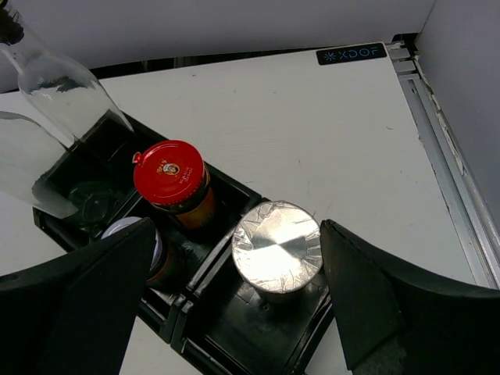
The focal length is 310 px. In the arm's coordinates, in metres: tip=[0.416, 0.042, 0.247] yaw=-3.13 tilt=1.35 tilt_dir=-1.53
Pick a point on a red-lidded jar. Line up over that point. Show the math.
Red-lidded jar: pixel (170, 172)
Going straight down, the gripper lands at: (254, 264)
Gap right in the picture ≈ -0.078 m
Gap up in the picture ≈ 0.088 m
Picture right, in the arm's axes = (cos(yaw), sin(yaw)) = (cos(-3.13), sin(-3.13)) = (-1.000, -0.012)
Picture up, in the arm's axes = (-sin(yaw), cos(yaw)) = (0.012, -1.000)
Move = gap right × picture right + gap up × picture up = -0.078 × (-1.000, -0.012) + 0.088 × (0.012, -1.000) = (0.079, -0.087) m
Goal = tip + move = (0.416, 0.042) + (0.079, -0.087) = (0.495, -0.045) m
Distance to move = √(0.079² + (-0.087)²) = 0.118 m
Lined up before the move (within 0.02 m)? 0.118 ≥ 0.02, so no
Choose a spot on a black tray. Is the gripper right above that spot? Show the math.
Black tray: pixel (216, 320)
Going straight down, the gripper lands at: (254, 264)
Gap right in the picture ≈ -0.060 m
Gap up in the picture ≈ -0.028 m
Picture right, in the arm's axes = (cos(yaw), sin(yaw)) = (cos(-3.13), sin(-3.13)) = (-1.000, -0.012)
Picture up, in the arm's axes = (-sin(yaw), cos(yaw)) = (0.012, -1.000)
Move = gap right × picture right + gap up × picture up = -0.060 × (-1.000, -0.012) + (-0.028) × (0.012, -1.000) = (0.060, 0.029) m
Goal = tip + move = (0.416, 0.042) + (0.060, 0.029) = (0.476, 0.071) m
Distance to move = √(0.060² + 0.029²) = 0.067 m
Lined up (within 0.02 m)? 0.067 ≥ 0.02, so no
